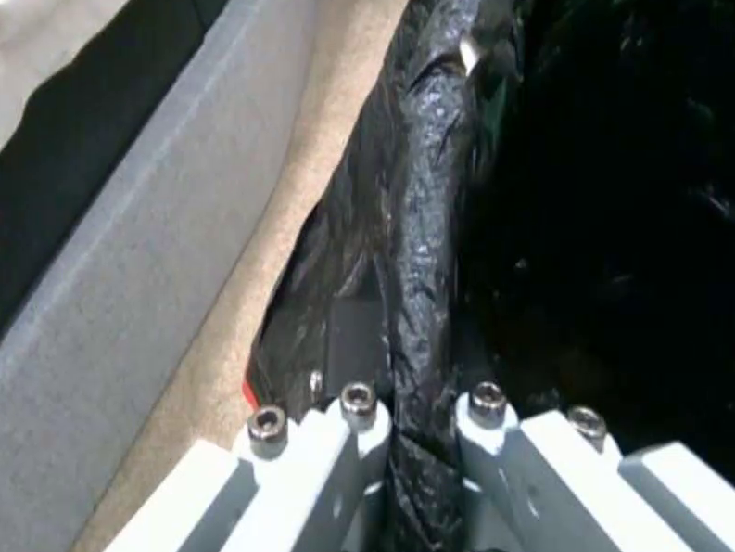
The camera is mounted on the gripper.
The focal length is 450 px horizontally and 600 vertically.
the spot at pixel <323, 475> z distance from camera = 7.5cm.
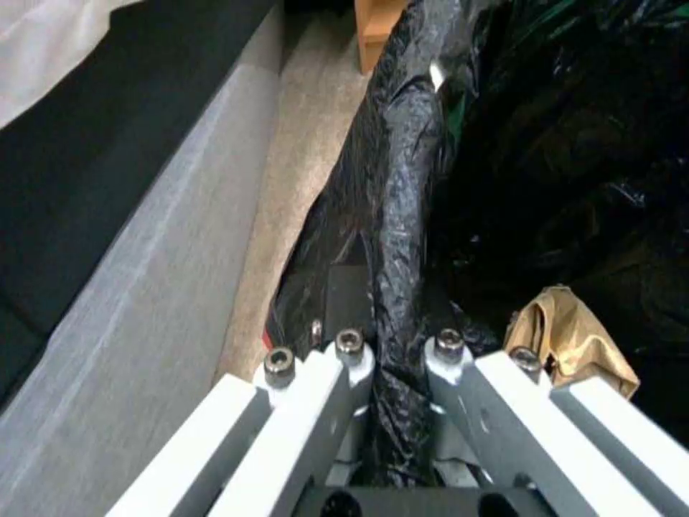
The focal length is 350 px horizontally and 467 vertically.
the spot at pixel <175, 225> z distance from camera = 37.1cm.
